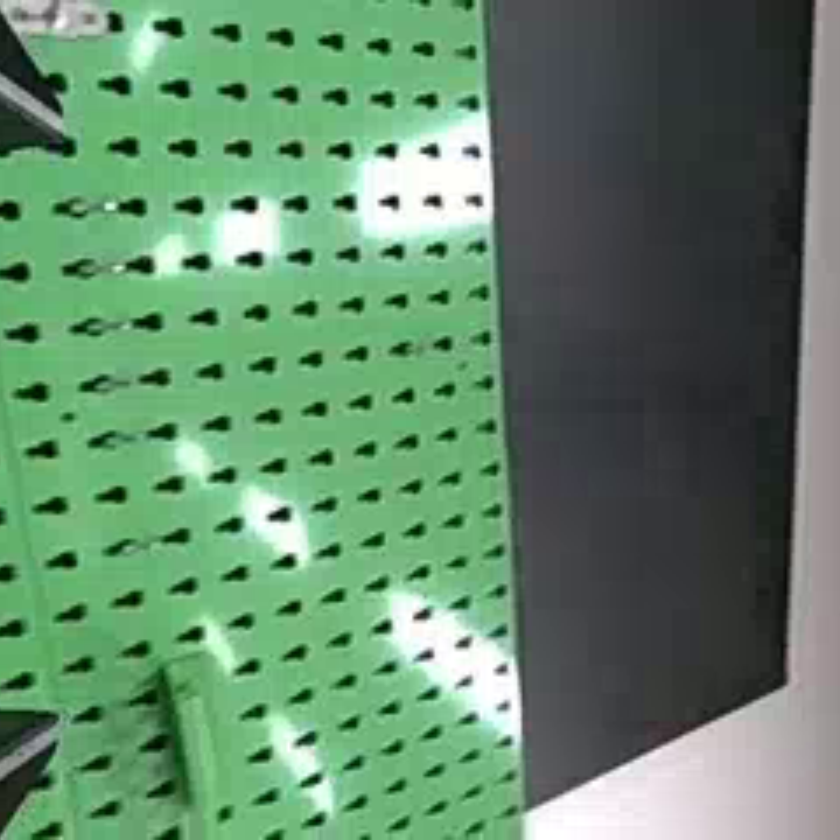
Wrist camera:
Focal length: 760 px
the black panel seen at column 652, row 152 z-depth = 38.9 in
